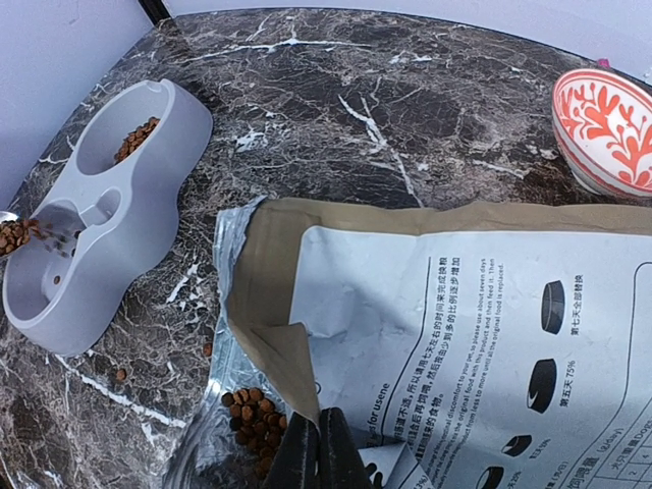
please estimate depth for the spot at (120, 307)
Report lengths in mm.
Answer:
267 millimeters
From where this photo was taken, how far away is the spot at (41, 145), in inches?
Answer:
17.0 inches
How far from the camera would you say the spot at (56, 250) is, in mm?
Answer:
304 millimeters
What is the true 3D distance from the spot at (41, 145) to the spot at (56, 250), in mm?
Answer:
274 millimeters
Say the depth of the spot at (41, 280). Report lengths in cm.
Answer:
29.2 centimeters
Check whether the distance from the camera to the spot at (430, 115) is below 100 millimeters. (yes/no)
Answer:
no
